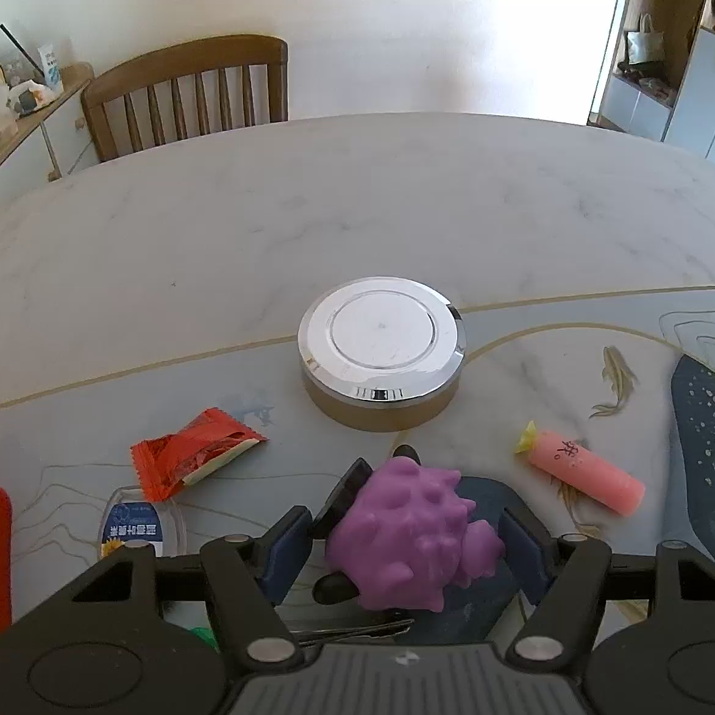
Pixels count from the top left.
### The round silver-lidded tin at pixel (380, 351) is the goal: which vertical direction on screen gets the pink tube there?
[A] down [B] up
[B]

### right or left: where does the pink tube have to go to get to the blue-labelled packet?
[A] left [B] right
[A]

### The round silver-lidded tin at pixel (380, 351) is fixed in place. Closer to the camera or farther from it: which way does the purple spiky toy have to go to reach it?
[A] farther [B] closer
[A]

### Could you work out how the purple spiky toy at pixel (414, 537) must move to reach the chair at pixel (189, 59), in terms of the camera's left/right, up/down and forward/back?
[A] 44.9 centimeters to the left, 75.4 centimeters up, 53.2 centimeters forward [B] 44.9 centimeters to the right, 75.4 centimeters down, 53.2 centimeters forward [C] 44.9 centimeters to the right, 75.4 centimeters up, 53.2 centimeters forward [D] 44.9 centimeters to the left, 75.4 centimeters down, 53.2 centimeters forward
[A]

